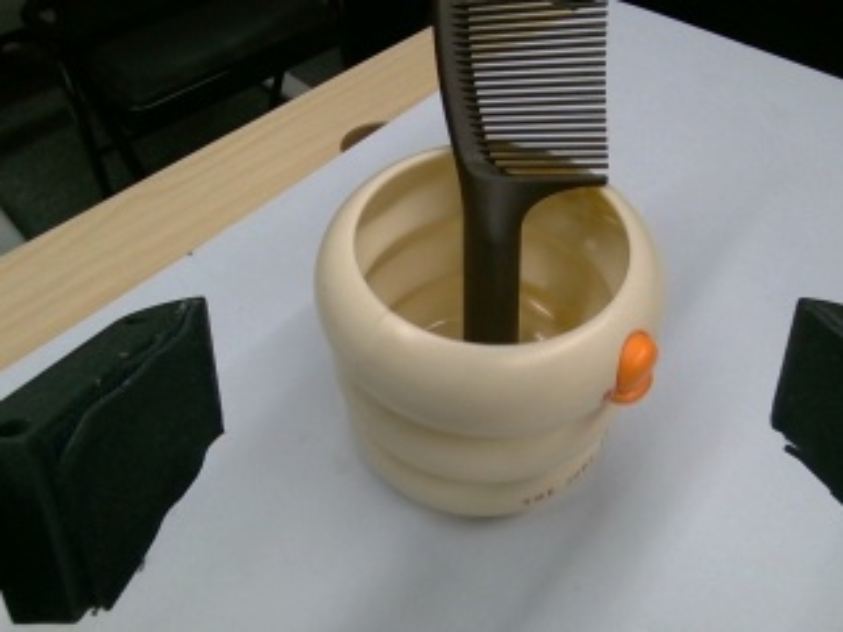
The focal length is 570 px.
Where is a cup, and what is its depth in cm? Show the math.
Location: (480, 417)
Edge pixels: (316, 299), (652, 379)
Apparent size = √((652 - 316)² + (379 - 299)²) = 345 px
Real size ≈ 9.3 cm
Distance from the camera = focal length · real size / apparent size = 570 · 9.3 / 345 = 15.4 cm
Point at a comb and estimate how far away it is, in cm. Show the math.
Location: (520, 46)
Edge pixels: (459, 172), (604, 172)
Apparent size = 604 - 459 = 145 px
Real size ≈ 4.5 cm
Distance from the camera = focal length · real size / apparent size = 570 · 4.5 / 145 = 17.7 cm
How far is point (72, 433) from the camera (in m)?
0.061
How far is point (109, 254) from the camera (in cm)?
32.0
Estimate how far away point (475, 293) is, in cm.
18.4
